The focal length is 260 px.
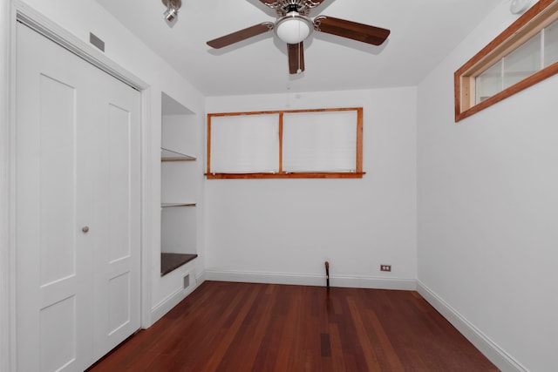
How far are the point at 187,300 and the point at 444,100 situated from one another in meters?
3.58

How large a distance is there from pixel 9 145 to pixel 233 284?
2.81 metres

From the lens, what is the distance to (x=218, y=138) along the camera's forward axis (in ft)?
12.1

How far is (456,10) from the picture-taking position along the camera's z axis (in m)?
1.93

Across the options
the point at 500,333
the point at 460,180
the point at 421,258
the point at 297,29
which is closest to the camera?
the point at 297,29

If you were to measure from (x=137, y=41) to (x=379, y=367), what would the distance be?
130 inches

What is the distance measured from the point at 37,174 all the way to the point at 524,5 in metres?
3.14

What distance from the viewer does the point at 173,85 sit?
2842 mm

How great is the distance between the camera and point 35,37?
57.9 inches

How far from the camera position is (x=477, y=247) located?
6.96 ft

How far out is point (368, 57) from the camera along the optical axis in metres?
2.58

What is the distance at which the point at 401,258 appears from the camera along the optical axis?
3.34m

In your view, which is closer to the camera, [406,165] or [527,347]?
[527,347]

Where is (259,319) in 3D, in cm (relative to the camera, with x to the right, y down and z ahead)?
(-20, 133, 256)

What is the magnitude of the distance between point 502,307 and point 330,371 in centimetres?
132

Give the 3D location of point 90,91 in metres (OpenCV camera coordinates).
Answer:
(-1.35, -0.68, 1.83)

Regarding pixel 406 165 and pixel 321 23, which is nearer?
pixel 321 23

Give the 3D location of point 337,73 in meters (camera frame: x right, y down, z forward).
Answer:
(0.68, -1.30, 2.97)

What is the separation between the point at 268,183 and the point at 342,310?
5.94 feet

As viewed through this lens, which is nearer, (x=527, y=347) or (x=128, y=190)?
(x=527, y=347)

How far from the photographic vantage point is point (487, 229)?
200cm

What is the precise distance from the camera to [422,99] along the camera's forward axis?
10.3 ft

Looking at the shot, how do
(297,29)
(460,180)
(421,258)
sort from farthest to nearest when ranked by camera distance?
(421,258), (460,180), (297,29)
